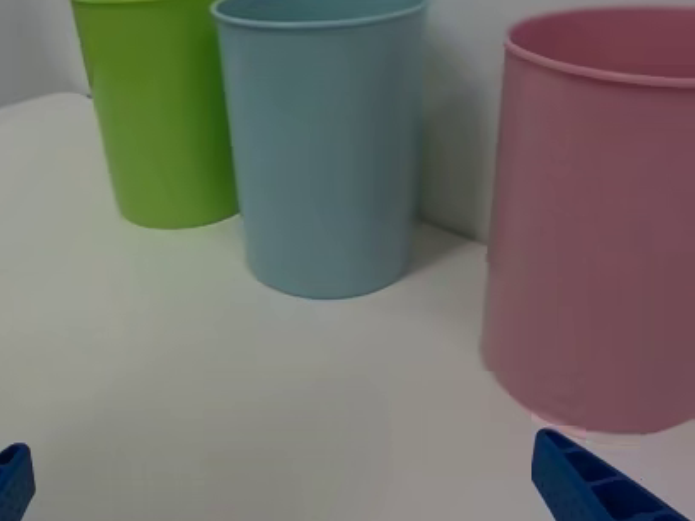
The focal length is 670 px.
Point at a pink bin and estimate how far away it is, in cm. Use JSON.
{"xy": [591, 256], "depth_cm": 35.6}
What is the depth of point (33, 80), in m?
1.190
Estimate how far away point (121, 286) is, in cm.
58.5
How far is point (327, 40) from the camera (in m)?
0.434
